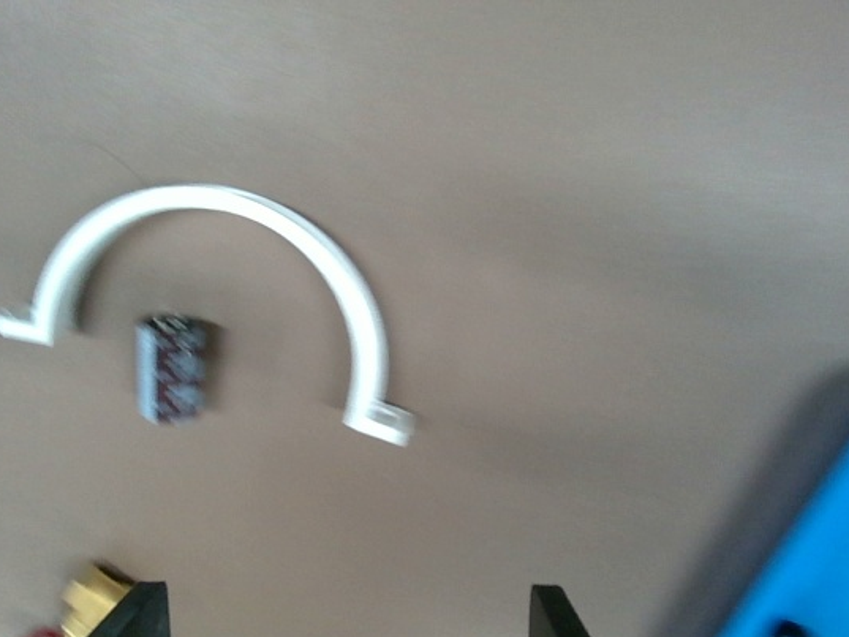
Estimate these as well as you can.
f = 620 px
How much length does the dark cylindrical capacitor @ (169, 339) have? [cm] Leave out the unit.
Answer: 5.2
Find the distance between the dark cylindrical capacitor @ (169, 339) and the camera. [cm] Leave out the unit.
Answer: 28.7
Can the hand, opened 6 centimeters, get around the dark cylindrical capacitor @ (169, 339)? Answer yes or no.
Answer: yes
